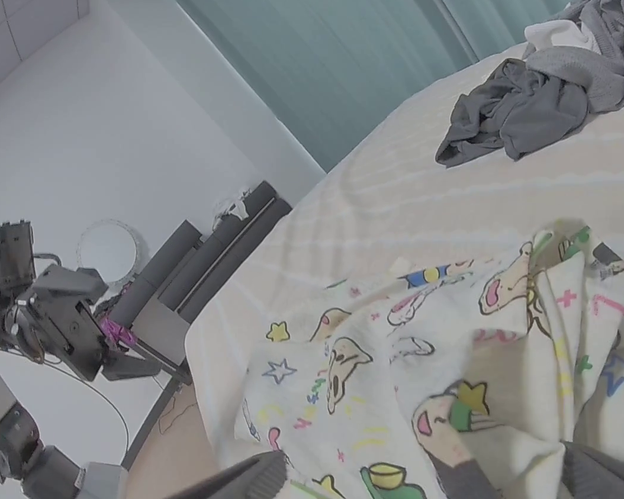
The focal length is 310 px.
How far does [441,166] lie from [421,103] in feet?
2.391

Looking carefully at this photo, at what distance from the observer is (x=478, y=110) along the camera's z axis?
336mm

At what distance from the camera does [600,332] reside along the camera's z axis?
2.87 inches

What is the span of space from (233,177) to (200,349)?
2088 millimetres

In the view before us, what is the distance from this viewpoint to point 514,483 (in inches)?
2.13

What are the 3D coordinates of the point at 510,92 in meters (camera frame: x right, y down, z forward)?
(0.234, -0.214, 0.321)

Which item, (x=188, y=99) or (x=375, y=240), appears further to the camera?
(x=188, y=99)

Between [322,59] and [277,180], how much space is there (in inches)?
42.43

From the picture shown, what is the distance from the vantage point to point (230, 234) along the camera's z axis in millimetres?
2454

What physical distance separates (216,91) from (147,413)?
256.7cm

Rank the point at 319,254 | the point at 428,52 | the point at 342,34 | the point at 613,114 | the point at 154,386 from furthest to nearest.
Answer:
the point at 154,386 → the point at 342,34 → the point at 428,52 → the point at 319,254 → the point at 613,114

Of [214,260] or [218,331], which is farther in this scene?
[214,260]

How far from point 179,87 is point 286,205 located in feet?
4.197

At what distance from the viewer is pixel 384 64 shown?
1587mm

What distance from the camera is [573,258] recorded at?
97 mm

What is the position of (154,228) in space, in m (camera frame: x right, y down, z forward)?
(-1.224, -0.186, 2.408)

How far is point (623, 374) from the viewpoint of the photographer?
67 mm

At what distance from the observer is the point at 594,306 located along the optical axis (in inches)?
3.13

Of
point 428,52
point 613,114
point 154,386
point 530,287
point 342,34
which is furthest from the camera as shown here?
point 154,386

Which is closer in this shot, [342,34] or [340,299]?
[340,299]

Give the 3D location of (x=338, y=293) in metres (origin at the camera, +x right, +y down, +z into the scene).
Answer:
(0.022, 0.037, 0.263)

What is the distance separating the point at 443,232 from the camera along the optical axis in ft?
0.932

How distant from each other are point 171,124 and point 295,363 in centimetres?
262.6
